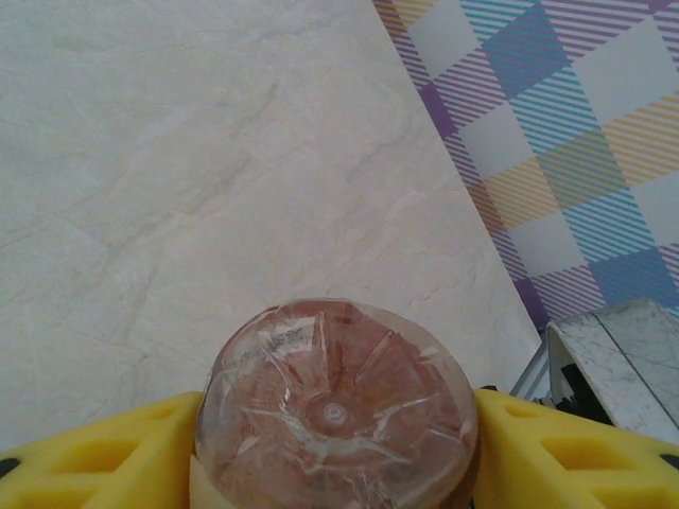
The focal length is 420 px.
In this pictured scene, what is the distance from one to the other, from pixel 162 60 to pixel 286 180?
0.494 feet

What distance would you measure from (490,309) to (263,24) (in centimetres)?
44.7

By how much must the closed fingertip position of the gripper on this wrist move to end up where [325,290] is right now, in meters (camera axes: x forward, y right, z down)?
(0.312, -0.009, -0.002)

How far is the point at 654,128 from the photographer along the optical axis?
0.493m

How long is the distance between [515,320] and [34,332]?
0.557 metres

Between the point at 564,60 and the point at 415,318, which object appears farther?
the point at 564,60

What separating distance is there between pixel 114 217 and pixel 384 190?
29.5cm

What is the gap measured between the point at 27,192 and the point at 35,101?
0.071 metres

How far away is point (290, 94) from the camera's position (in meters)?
0.444

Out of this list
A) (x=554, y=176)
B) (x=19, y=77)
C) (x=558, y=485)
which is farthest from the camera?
(x=554, y=176)

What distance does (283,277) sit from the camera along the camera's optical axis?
38.1 centimetres

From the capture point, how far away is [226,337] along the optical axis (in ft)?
1.099

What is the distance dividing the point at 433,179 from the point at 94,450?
537 millimetres

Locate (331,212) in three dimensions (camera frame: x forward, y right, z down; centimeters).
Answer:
(43.6, -0.2, -4.5)

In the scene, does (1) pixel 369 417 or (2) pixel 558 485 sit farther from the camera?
(1) pixel 369 417

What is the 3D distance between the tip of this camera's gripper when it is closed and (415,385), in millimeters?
22

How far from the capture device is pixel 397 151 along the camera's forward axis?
52.9 centimetres

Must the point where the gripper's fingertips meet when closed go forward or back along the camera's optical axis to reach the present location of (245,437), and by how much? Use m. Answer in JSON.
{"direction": "back", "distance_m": 0.021}

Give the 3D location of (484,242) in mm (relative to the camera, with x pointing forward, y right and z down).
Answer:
(594, 215, -19)

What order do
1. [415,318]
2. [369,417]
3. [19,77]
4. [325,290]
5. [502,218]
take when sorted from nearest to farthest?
[369,417]
[19,77]
[325,290]
[415,318]
[502,218]

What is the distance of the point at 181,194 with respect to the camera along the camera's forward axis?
0.343 metres

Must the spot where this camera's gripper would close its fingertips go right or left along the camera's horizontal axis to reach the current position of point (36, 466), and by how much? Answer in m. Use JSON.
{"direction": "left", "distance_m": 0.045}

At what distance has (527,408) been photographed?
0.079 metres

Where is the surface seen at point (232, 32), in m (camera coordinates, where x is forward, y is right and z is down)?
(0.419, -0.102, -0.227)

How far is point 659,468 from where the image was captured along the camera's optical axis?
2.33 inches

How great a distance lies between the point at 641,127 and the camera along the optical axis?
50.1cm

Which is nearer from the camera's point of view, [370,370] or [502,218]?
[370,370]
